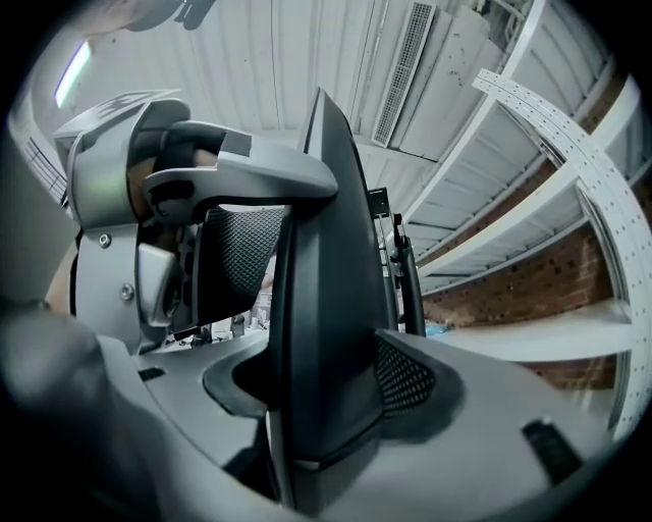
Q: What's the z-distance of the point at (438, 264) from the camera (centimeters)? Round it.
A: 69
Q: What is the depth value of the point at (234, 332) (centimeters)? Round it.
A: 218
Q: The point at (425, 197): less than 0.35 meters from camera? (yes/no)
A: No
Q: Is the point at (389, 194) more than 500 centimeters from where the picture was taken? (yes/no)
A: No
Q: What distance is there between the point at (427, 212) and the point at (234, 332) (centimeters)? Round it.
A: 304
